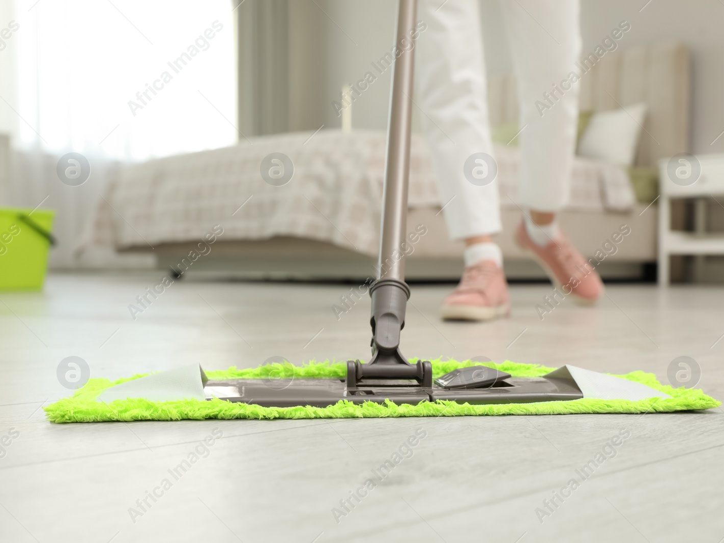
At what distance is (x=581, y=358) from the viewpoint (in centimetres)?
81

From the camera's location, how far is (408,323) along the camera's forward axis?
1242mm

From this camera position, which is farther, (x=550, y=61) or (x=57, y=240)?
(x=57, y=240)

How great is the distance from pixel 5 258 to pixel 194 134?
8.41 ft

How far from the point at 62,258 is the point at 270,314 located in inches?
139

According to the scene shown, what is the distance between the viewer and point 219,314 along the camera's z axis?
1.38 m

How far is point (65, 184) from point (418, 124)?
219cm

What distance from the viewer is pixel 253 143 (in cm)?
296

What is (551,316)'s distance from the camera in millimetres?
1400

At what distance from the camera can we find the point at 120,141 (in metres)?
4.56

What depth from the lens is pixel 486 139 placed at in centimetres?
135

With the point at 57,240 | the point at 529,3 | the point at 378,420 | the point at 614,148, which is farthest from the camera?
the point at 57,240

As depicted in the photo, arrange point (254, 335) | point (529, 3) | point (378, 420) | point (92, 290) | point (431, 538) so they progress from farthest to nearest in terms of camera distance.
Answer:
point (92, 290), point (529, 3), point (254, 335), point (378, 420), point (431, 538)

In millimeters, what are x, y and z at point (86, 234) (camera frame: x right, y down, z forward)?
(-1226, -166, 3353)

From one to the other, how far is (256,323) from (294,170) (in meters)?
1.54

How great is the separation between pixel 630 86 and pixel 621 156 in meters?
0.43

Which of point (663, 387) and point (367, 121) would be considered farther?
point (367, 121)

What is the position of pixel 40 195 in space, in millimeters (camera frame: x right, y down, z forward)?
(-1864, -443, 4376)

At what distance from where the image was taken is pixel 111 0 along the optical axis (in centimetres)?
437

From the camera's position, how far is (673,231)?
3.63 meters

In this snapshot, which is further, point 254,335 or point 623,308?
point 623,308

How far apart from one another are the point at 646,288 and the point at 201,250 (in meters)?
1.86

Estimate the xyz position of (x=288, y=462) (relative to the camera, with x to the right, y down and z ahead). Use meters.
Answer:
(-0.04, 0.09, 0.37)
